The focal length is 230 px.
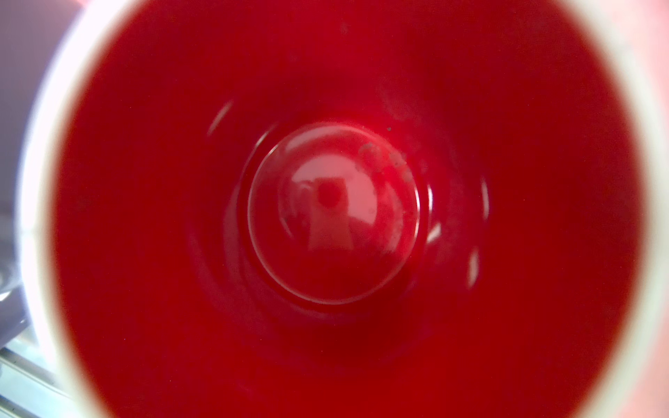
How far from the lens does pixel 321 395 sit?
0.066 m

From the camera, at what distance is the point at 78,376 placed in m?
0.047

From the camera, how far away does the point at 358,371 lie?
82 mm

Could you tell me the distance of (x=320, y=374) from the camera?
7.5 centimetres

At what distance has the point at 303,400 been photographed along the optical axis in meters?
0.067

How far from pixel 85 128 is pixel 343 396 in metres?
0.089

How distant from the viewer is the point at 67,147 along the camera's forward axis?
0.164 feet

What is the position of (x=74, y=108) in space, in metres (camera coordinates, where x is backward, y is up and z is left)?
(-0.050, 0.023, 0.054)

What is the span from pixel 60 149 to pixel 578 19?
0.113 meters

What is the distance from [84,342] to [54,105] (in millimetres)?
47

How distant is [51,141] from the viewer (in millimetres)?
49

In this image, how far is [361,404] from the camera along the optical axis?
68mm

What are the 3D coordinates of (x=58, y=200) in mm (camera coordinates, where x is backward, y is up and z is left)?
(-49, 4, 56)

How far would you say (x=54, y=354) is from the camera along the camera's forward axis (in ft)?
0.153

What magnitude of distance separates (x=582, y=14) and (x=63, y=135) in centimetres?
11.2

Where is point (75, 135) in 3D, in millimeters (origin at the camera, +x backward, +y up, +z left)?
(-51, 18, 55)
